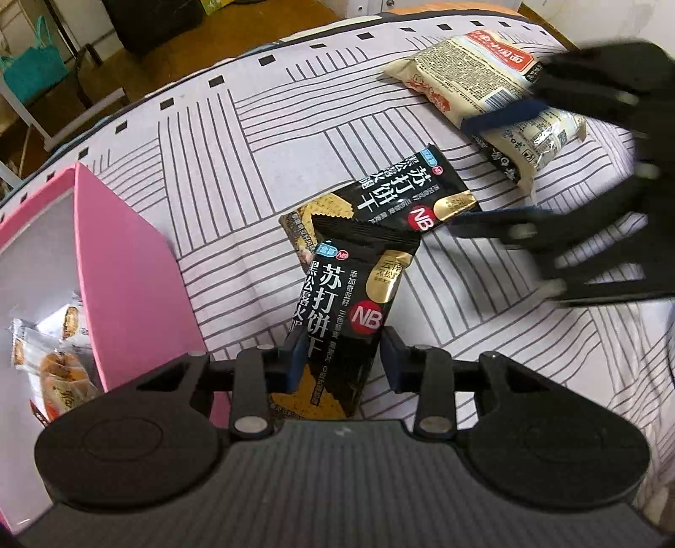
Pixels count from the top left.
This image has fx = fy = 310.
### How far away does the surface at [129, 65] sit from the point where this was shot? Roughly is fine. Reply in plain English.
The distance between the lens and the surface at [129, 65] is 35 inches.

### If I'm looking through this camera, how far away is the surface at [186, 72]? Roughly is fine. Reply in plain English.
Seen from the camera, the surface at [186, 72] lies at a depth of 34 inches.

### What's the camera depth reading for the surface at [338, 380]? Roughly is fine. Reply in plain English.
The z-distance from the camera to the surface at [338, 380] is 6 inches.

